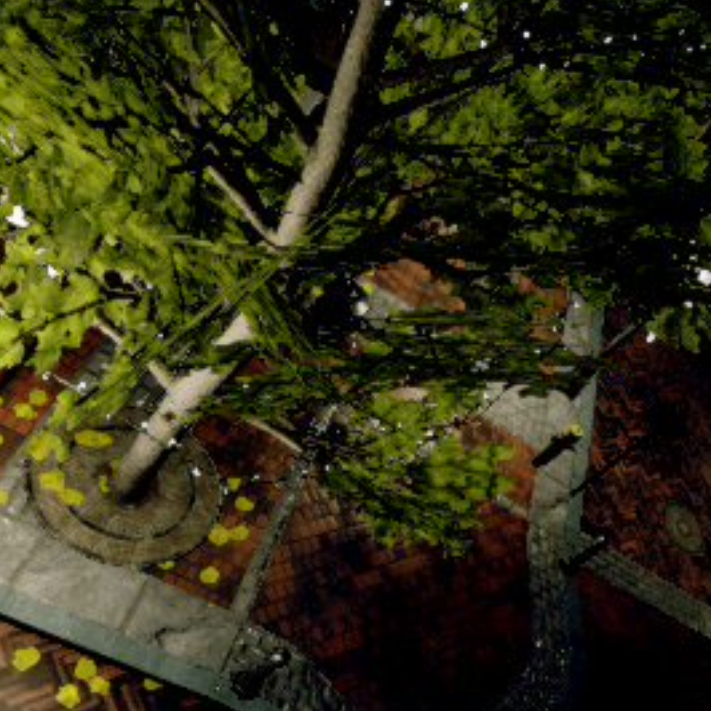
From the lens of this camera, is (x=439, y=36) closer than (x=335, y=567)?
Yes

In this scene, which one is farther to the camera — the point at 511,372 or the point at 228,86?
the point at 228,86

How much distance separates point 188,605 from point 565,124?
6171 mm

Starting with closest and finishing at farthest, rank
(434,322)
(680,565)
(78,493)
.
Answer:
(434,322), (78,493), (680,565)

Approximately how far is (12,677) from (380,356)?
5.08 m

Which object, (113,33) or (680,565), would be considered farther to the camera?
(680,565)

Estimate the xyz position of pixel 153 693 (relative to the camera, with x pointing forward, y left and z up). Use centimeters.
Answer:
(836, 180, -318)

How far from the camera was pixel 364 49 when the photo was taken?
452 cm

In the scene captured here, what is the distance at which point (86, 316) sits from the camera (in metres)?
3.53

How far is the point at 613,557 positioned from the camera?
12218mm

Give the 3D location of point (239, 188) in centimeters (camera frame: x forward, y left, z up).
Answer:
(565, 64, 100)

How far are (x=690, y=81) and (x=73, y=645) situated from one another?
7.21 meters

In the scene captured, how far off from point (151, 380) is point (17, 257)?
23.9 ft

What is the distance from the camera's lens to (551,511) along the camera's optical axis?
1199 centimetres

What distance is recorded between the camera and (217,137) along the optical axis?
15.9ft

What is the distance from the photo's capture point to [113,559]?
8.84m

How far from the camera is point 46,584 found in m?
8.45

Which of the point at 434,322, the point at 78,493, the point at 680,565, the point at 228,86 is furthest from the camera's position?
the point at 680,565

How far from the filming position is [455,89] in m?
5.29

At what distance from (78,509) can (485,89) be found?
228 inches

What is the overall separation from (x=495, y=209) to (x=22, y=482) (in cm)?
642

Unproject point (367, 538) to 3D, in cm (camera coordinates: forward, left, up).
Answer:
(1030, -20, -221)

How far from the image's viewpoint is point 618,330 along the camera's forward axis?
16.0 m
